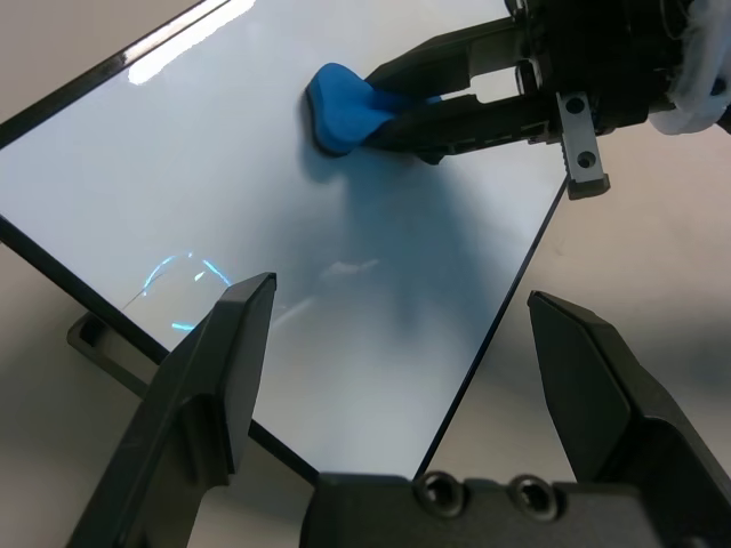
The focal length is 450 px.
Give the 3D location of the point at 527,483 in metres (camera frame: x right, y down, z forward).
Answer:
(0.022, 0.028, 0.061)

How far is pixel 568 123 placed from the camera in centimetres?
17.3

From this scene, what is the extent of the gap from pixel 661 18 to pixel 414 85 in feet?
0.330

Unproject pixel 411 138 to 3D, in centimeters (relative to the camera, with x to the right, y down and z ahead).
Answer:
(2.1, -6.4, 21.0)

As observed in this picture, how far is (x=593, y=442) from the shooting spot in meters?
0.089

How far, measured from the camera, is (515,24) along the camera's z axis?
0.644 ft

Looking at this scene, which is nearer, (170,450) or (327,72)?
(170,450)

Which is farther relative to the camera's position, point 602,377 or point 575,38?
point 575,38

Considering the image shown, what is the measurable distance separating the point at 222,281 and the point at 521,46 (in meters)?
0.165

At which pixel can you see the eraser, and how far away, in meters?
(342, 105), 0.205 meters

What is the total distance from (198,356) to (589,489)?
67 millimetres

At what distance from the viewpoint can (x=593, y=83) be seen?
0.168 m

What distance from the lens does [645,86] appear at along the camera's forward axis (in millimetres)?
169

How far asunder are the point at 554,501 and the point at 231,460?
0.058 meters

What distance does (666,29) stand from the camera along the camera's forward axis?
0.527 feet

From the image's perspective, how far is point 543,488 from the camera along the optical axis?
0.197 ft

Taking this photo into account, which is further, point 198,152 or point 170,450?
point 198,152

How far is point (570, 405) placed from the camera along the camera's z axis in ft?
0.327
